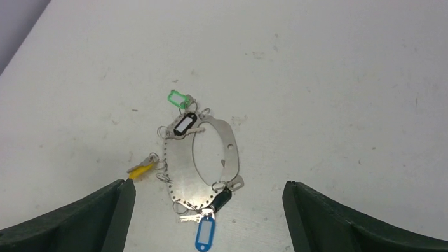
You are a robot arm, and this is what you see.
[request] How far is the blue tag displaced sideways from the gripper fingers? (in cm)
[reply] In the left-right direction, the blue tag is displaced from the claw by 0.6 cm to the left.
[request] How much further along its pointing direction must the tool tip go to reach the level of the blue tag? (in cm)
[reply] Along where the gripper points, the separation between its tips and the blue tag is 8.6 cm.
